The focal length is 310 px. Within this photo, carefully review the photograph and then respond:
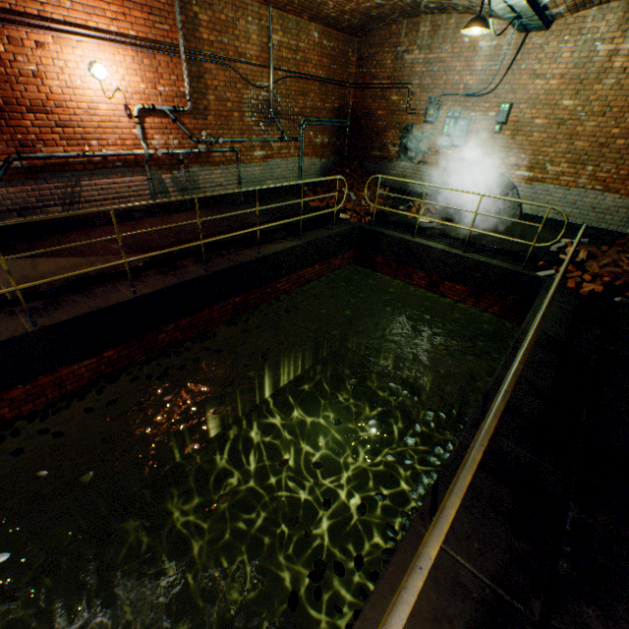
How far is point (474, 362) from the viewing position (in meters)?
8.11

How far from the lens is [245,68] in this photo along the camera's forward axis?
7047mm

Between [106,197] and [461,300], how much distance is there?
26.2 ft

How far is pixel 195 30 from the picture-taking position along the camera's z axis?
604 cm

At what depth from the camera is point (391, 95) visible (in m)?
9.12

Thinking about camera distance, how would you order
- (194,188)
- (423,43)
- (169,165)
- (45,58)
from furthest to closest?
(423,43) > (194,188) > (169,165) > (45,58)

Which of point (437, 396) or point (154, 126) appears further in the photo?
point (437, 396)

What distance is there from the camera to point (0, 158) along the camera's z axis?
478 centimetres

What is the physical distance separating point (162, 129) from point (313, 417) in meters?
7.79

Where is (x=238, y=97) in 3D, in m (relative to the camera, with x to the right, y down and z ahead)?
(-1.74, -4.96, 7.19)

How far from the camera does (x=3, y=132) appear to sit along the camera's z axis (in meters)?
4.70

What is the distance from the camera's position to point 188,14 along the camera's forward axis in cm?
586

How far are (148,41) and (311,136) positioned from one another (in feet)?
15.4

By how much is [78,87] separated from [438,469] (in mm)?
10362

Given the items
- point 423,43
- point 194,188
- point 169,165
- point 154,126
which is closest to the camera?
point 154,126

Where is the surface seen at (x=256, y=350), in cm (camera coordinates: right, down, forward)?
(-143, 87, 766)

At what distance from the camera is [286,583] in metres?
5.95

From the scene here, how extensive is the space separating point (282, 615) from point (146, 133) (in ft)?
30.2

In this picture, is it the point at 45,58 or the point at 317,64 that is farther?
the point at 317,64

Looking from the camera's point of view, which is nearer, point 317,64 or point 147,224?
point 147,224

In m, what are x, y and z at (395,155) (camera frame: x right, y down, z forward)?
(2.50, -4.89, 9.68)

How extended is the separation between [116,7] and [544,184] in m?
9.31

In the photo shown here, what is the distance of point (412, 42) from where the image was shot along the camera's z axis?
27.2 ft
